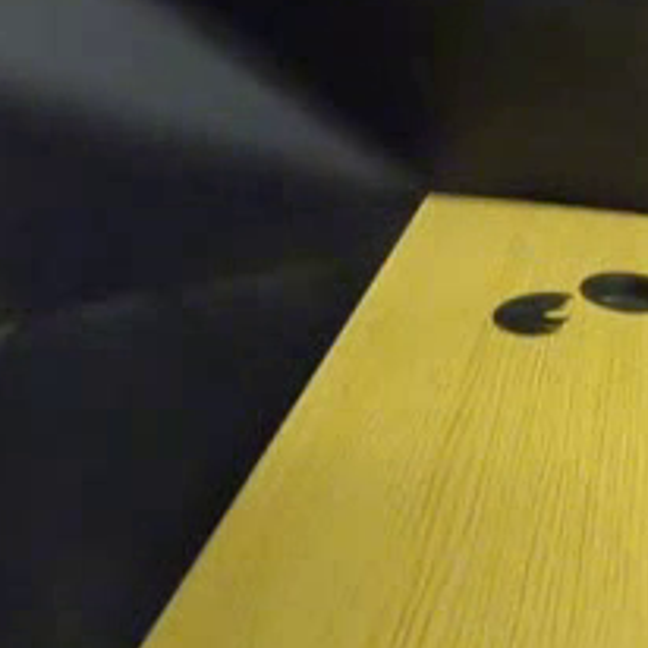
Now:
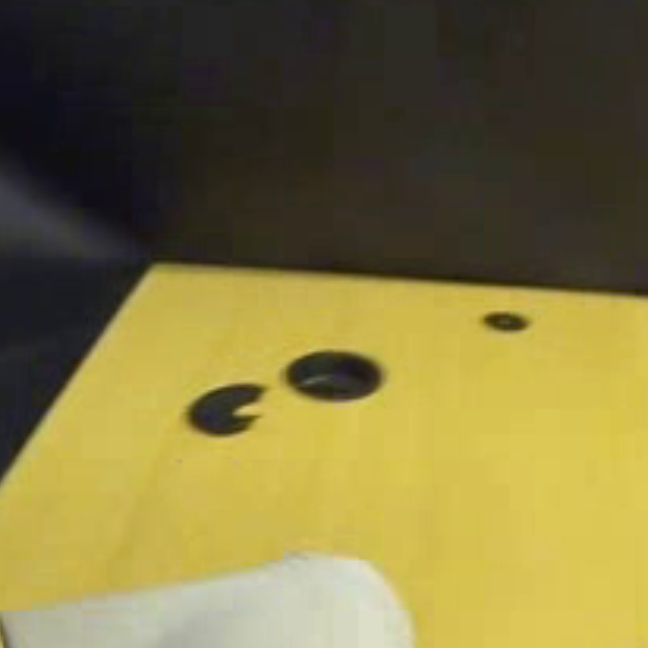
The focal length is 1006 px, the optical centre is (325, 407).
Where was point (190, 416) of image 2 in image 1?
[498, 318]
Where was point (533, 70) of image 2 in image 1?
out of view
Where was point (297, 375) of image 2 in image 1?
[592, 291]
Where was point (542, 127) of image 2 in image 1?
out of view
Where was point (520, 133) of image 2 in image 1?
out of view
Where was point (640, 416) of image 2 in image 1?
out of view
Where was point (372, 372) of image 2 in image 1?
out of view
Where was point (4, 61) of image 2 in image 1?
out of view
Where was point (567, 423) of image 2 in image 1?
out of view
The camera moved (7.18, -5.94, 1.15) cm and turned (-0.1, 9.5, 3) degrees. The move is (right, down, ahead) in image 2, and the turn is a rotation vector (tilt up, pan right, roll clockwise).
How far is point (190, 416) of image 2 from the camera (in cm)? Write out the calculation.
Match in image 1: (498, 318)
Lens distortion: too large to triangulate
Depth by eye ≈ 51.6 cm
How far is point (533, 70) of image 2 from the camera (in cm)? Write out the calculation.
Match in image 1: out of view, so can't triangulate
Depth by eye ≈ 51.9 cm
